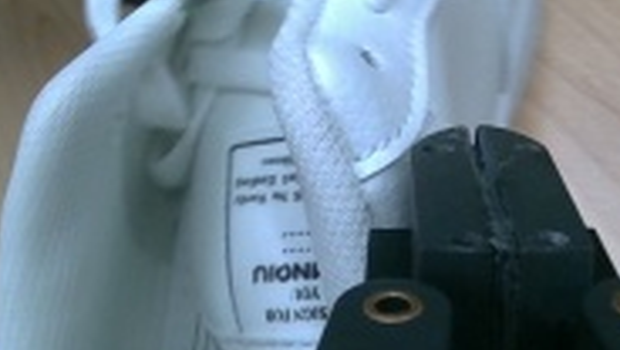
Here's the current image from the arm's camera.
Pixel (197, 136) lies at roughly 152 millimetres from the camera.
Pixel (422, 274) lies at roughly 79 millimetres from the camera.
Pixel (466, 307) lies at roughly 79 millimetres from the camera.
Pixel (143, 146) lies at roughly 145 millimetres from the camera.
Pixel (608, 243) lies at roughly 175 millimetres from the camera.
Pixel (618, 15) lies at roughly 204 millimetres from the camera.
